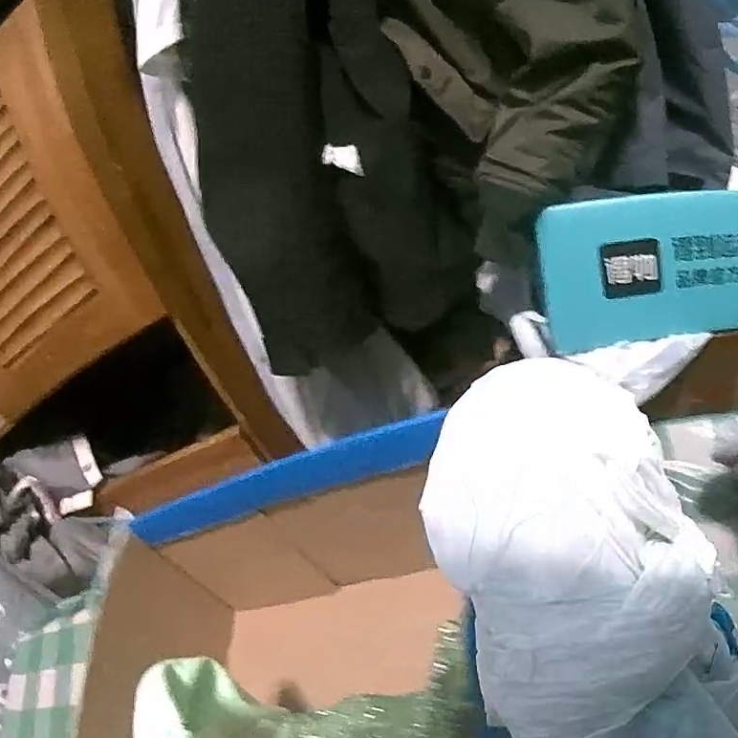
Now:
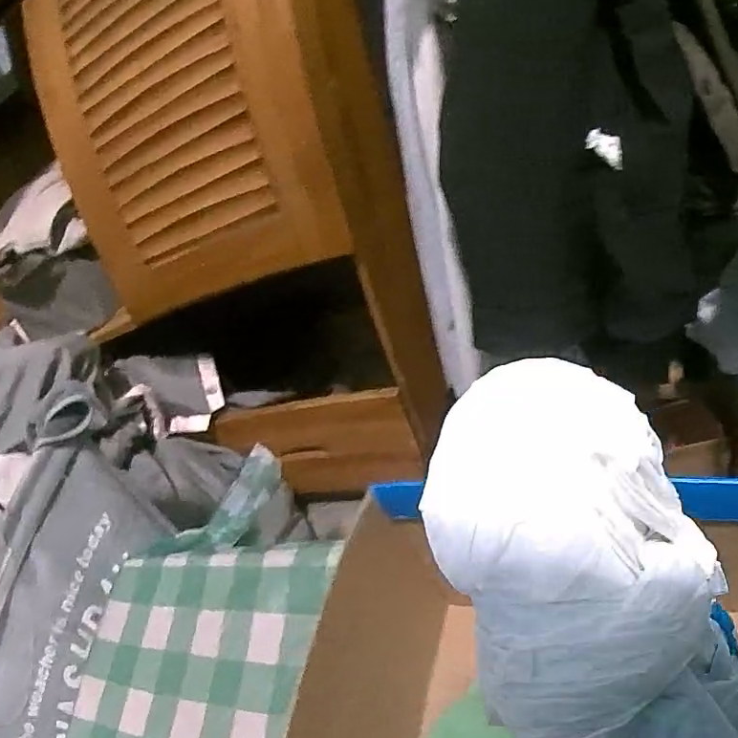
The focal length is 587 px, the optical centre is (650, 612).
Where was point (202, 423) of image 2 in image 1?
[86, 499]
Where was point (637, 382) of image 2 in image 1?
[464, 366]
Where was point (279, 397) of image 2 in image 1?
[149, 458]
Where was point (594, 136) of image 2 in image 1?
[329, 150]
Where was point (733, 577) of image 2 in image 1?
hidden
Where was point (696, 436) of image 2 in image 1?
hidden
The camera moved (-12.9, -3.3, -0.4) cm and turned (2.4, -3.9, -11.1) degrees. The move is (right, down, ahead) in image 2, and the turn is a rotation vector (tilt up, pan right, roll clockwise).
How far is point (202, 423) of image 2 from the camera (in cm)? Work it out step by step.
Same point in image 1: (86, 499)
Lens distortion: too large to triangulate
Depth ≈ 65.6 cm
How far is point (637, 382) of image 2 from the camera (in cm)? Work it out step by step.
Same point in image 1: (464, 366)
Lens distortion: too large to triangulate
Depth ≈ 81.6 cm
